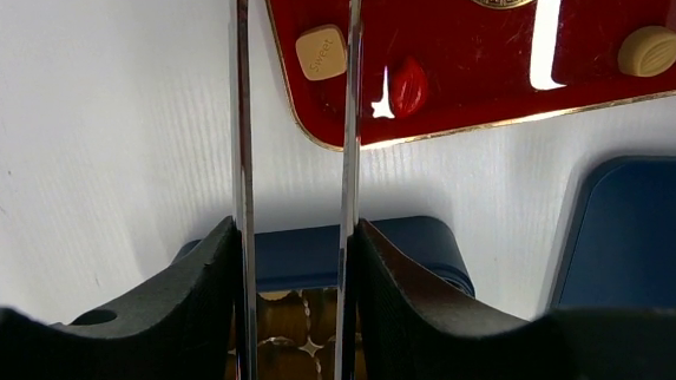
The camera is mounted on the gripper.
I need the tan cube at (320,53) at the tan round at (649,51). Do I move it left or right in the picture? right
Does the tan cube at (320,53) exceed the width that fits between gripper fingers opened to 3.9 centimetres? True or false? false
